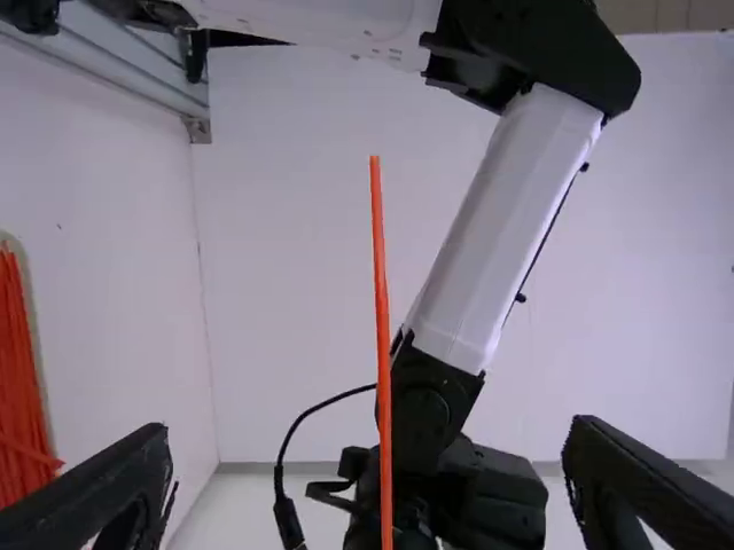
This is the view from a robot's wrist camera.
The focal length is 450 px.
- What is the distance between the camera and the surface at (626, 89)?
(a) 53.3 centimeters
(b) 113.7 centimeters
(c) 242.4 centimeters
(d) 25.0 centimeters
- (d)
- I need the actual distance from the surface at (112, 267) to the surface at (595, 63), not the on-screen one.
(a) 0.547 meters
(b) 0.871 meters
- (a)
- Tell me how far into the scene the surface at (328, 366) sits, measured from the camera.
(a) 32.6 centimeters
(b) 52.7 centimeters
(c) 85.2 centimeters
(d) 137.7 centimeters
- (c)
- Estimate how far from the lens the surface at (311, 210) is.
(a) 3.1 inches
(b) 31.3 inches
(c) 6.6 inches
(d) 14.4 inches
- (b)
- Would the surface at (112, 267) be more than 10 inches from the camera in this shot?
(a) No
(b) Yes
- (b)
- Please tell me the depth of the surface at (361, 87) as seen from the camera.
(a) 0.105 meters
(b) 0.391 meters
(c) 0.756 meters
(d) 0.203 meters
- (c)
